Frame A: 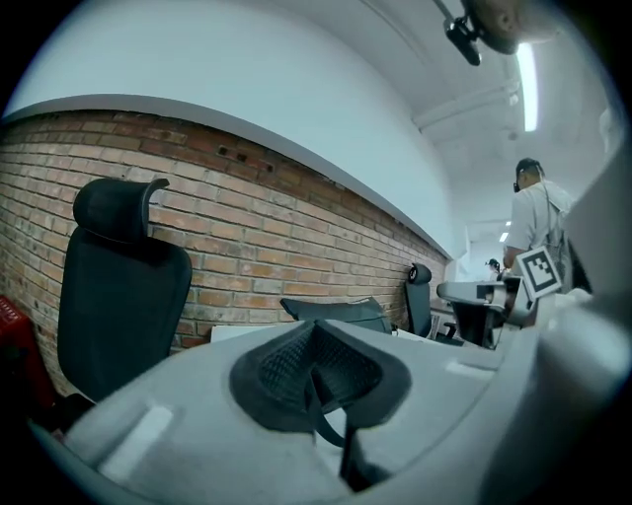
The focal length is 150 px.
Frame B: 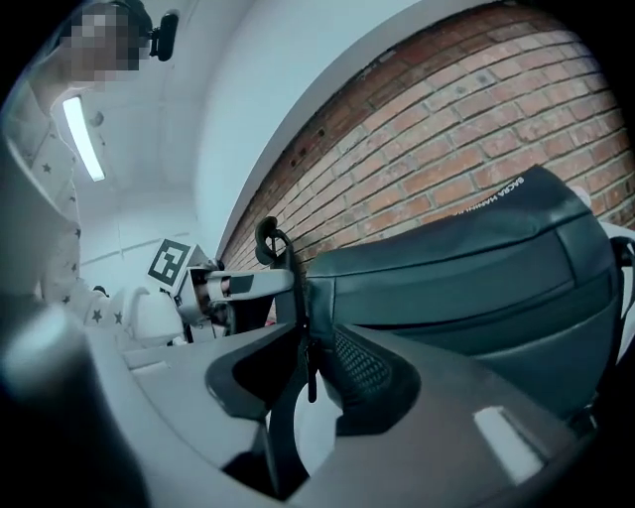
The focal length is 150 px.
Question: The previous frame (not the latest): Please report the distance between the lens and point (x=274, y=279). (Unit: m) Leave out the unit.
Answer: 0.559

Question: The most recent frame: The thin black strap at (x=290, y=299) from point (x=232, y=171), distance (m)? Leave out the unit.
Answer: 0.816

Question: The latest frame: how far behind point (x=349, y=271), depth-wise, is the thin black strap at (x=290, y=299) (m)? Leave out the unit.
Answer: 0.286

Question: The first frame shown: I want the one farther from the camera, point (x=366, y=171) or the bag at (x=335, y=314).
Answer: point (x=366, y=171)

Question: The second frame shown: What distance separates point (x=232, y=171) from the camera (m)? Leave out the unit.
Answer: 0.761

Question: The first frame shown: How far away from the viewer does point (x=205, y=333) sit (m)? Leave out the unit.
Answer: 0.415

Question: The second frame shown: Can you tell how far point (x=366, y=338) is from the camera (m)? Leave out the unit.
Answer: 0.075

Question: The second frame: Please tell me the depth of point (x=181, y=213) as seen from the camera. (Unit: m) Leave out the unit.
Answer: 1.943

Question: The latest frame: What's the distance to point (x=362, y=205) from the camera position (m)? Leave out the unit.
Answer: 0.469

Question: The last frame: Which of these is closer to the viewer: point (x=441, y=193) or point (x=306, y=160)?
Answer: point (x=441, y=193)

